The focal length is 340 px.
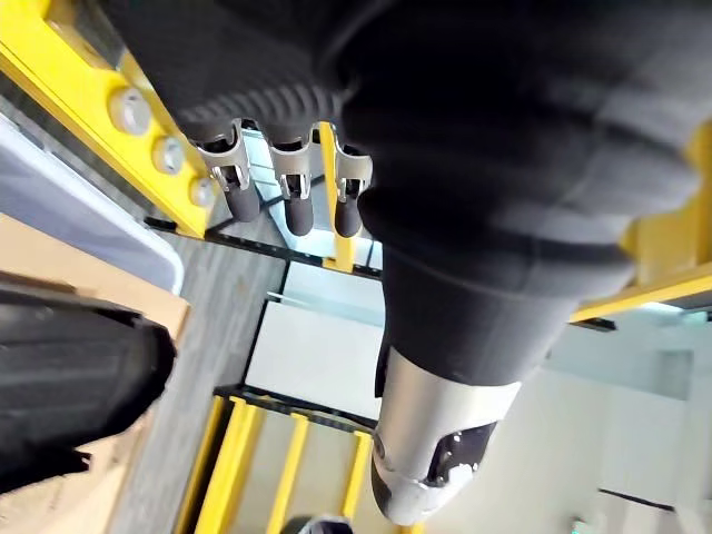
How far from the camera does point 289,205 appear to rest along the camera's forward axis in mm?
192

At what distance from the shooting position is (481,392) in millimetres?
62

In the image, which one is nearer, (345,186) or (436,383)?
(436,383)

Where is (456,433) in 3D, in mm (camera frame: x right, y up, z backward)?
(18, -31, -67)

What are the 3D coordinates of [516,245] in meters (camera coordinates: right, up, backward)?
(0.022, 0.005, -0.049)

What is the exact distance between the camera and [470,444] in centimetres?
6.9

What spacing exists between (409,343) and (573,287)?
2.8 centimetres

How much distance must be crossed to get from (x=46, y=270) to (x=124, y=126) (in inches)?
24.34

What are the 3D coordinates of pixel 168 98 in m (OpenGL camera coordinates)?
(-0.047, 0.043, -0.081)

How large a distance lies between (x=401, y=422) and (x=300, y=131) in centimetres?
11.3

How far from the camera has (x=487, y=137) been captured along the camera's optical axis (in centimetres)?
4.5

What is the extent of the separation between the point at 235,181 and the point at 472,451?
150 millimetres

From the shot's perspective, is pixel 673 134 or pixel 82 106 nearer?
pixel 673 134

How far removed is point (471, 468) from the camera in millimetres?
74

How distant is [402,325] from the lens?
63 mm

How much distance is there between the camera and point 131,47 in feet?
0.22

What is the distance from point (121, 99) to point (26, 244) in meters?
0.63

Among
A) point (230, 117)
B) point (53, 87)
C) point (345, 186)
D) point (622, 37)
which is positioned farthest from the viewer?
point (53, 87)

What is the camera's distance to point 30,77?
0.54m

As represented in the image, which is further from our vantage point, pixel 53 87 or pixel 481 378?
pixel 53 87

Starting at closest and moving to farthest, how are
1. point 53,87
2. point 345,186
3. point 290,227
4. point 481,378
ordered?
point 481,378 → point 345,186 → point 290,227 → point 53,87

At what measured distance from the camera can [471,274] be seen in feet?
0.17

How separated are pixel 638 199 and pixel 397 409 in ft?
0.18
